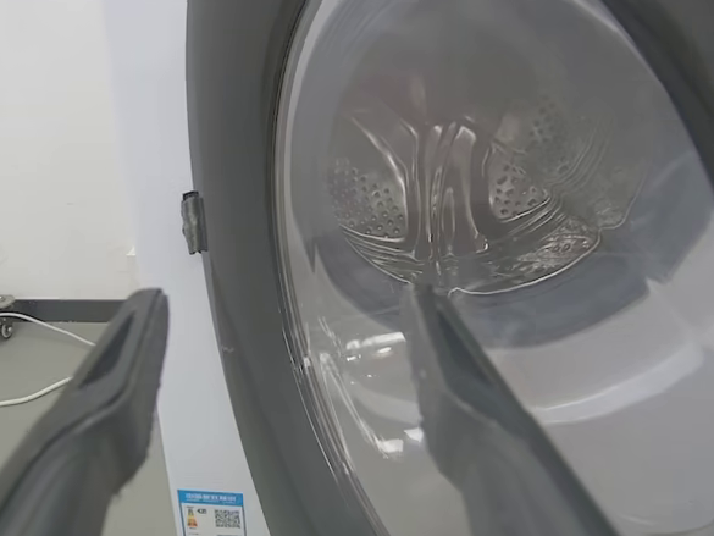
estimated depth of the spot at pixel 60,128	1041mm
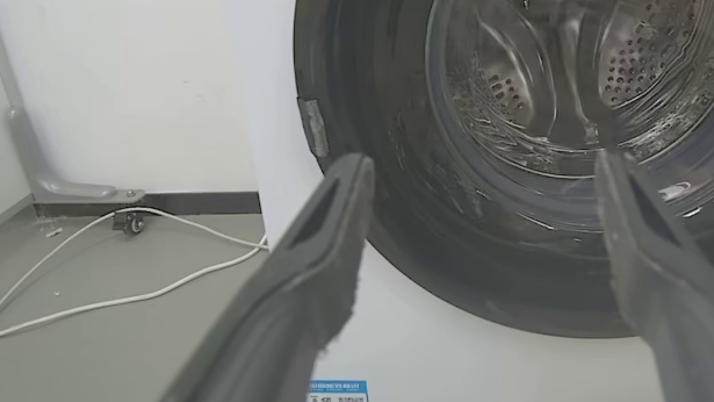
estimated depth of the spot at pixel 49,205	1353mm
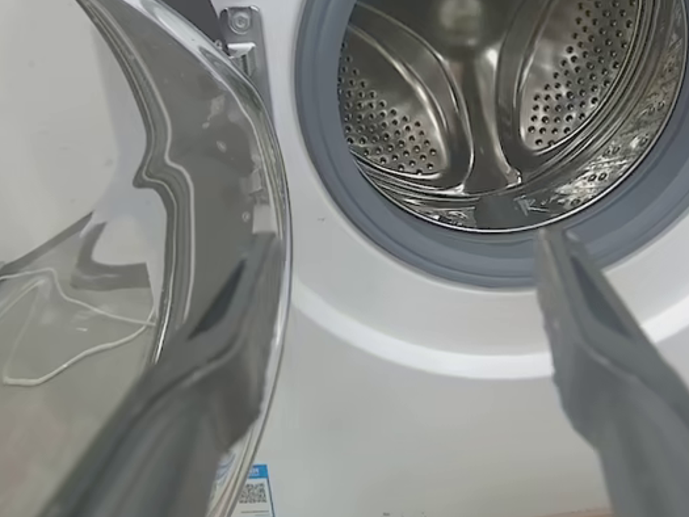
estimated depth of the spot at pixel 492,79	838mm
